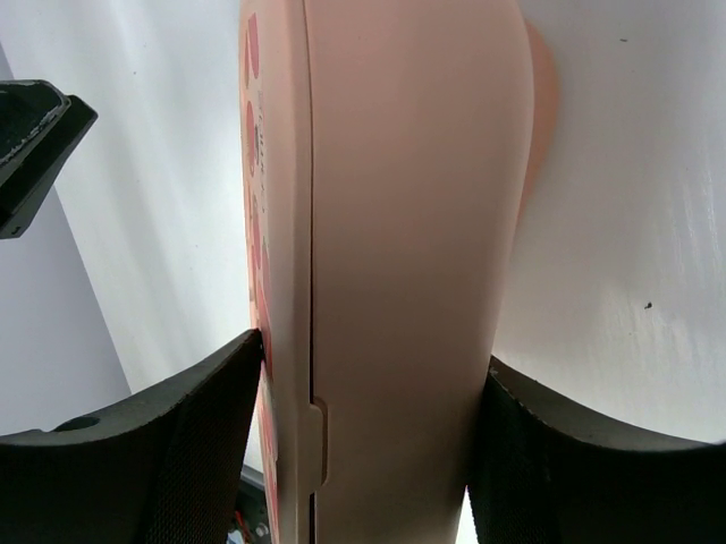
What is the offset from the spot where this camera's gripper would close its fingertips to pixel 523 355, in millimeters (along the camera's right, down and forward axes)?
(77, 16, 53)

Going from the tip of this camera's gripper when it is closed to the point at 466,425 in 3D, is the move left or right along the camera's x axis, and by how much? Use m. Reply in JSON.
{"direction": "right", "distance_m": 0.027}

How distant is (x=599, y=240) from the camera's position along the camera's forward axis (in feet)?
0.55

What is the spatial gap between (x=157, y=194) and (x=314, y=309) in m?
0.37

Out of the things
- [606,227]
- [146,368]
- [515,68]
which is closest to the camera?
[515,68]

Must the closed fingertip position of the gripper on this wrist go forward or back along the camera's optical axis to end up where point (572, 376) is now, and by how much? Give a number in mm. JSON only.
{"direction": "forward", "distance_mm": 41}

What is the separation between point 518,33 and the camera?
73mm

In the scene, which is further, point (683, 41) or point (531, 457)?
point (683, 41)

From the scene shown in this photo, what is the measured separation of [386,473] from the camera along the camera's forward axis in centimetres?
9.7

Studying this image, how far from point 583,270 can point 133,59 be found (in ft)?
1.21

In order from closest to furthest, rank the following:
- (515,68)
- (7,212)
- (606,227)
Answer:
1. (515,68)
2. (606,227)
3. (7,212)

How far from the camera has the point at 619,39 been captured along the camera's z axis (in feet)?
0.47

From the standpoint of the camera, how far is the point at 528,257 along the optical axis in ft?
0.61

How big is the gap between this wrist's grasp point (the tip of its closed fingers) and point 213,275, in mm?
257

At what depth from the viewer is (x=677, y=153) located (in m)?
0.14

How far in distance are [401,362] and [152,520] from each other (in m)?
0.05

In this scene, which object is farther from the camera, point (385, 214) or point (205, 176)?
point (205, 176)

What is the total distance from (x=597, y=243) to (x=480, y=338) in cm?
10.2

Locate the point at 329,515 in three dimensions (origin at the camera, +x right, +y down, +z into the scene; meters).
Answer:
(-0.007, 0.053, 0.098)

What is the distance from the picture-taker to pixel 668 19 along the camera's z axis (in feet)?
0.44

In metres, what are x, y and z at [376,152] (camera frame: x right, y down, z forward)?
(0.002, -0.020, 0.073)

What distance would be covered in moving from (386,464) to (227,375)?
1.69 inches

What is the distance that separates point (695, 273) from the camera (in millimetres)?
149

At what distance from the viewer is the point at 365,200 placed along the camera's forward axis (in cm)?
7.6

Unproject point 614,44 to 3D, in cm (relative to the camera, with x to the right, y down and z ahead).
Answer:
(8.3, -7.6, 14.5)

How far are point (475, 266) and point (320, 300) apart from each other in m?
0.03

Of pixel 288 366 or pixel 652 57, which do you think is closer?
pixel 288 366
